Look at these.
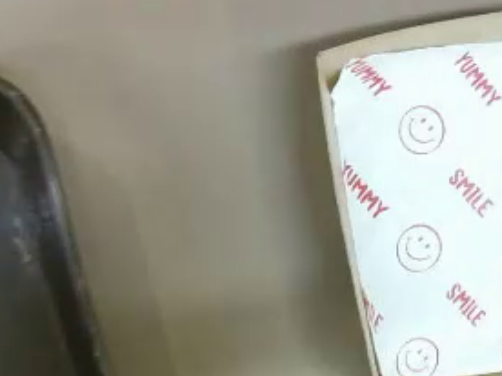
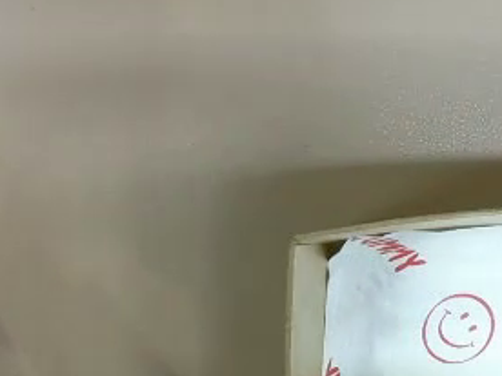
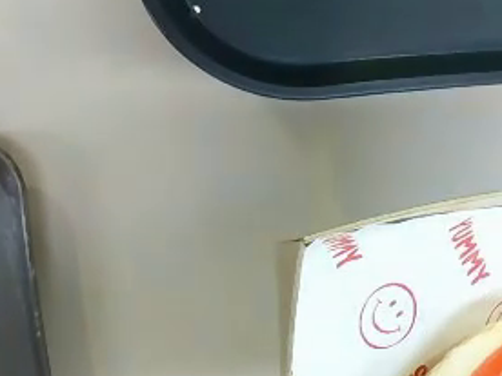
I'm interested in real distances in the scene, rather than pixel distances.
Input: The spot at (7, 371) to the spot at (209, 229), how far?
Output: 0.152 m
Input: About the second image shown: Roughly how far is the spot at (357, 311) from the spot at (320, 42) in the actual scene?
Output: 0.063 m
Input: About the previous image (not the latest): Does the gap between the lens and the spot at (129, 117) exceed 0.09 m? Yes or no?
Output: yes
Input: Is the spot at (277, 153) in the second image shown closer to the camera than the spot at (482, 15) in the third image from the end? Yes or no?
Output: yes
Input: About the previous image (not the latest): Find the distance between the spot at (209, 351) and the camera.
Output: 0.155 m
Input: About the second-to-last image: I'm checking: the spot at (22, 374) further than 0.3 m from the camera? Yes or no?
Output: no
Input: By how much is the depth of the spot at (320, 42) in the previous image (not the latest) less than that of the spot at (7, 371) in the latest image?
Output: 0.230 m
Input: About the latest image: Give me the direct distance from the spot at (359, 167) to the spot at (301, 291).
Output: 0.247 m
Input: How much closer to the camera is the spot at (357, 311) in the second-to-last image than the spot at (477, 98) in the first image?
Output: 0.088 m
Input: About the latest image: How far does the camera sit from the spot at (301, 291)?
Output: 0.141 m
